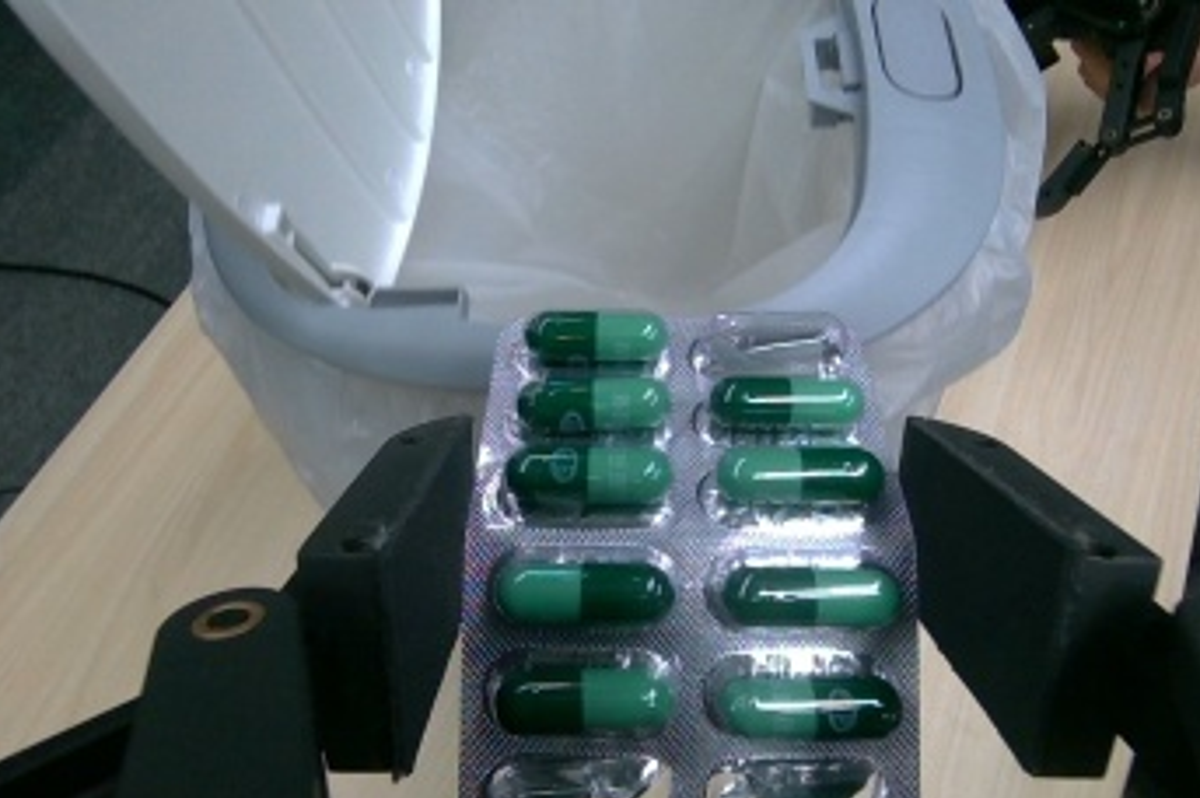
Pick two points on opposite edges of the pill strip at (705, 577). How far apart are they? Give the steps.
Real size ≈ 5.1 cm
Opposite edges: (463, 577), (914, 577)
Size in the image = 914 − 463 = 451 px
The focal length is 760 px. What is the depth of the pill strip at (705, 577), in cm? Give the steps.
Depth = focal length × real size ÷ size in the image = 760 × 5.1 ÷ 451 = 8.6 cm
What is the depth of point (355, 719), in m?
0.069
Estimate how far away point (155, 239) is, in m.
1.382
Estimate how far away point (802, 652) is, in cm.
8.2
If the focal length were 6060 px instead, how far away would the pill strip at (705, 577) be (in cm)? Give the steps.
Depth = focal length × real size ÷ size in the image = 6060 × 5.1 ÷ 451 = 68.5 cm
